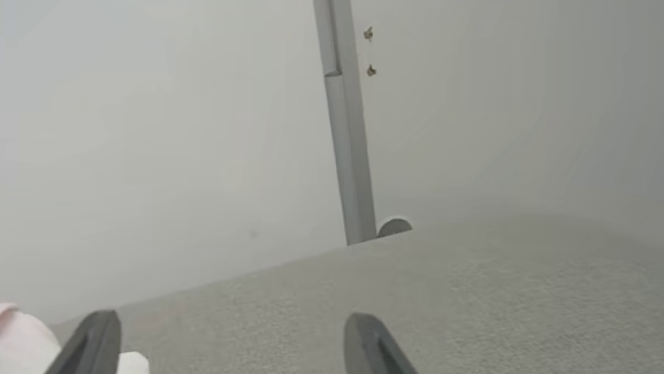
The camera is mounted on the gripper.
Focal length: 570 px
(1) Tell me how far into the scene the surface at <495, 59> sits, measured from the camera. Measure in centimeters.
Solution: That's 65.1 cm.
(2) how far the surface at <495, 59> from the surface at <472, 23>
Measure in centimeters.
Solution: 4.9 cm or so.
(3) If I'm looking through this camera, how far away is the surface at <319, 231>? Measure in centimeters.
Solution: Approximately 61.6 cm.
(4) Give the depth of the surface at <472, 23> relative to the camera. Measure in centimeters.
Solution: It's roughly 62.8 cm from the lens.
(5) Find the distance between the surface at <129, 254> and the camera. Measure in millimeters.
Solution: Looks like 545 mm.
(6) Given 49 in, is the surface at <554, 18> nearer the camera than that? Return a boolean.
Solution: true
